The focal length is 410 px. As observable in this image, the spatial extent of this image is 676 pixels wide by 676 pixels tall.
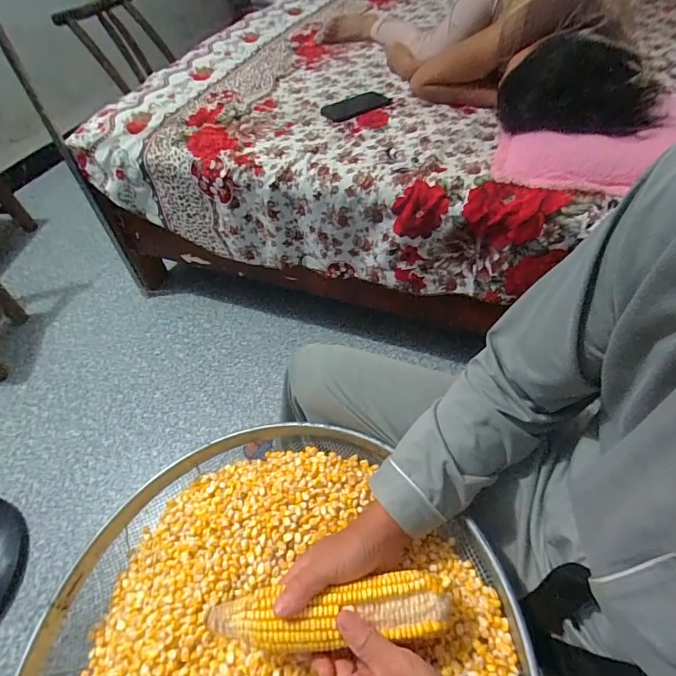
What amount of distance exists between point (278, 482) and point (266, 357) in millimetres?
653

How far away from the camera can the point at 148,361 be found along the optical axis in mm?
1171

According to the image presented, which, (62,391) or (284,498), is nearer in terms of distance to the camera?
(284,498)

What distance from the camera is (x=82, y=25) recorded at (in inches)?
51.32

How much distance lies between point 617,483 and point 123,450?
1.031 meters

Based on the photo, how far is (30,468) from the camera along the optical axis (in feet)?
3.259

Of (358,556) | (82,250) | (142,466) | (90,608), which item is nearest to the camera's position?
(358,556)

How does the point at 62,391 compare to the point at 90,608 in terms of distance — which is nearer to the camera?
the point at 90,608

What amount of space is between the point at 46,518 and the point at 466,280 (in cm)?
105.5

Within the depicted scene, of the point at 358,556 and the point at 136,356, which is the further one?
the point at 136,356

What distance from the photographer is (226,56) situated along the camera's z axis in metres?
1.191

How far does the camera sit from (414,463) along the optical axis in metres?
0.426

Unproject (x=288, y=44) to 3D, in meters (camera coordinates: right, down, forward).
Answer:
(-0.154, -0.908, 1.275)

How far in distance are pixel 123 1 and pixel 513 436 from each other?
1.896 metres

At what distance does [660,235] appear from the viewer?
0.783ft

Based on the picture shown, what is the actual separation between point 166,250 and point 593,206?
1.018 meters

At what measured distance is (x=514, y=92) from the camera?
0.824 meters

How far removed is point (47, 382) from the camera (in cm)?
114.8

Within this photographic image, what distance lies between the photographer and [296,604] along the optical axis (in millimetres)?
356

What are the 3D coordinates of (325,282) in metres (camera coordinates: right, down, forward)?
(-0.030, -0.137, 1.010)

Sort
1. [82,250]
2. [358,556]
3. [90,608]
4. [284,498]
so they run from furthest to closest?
[82,250]
[90,608]
[284,498]
[358,556]

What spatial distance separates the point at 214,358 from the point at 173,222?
1.235 ft

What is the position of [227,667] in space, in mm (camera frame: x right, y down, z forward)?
(-113, 337, 422)
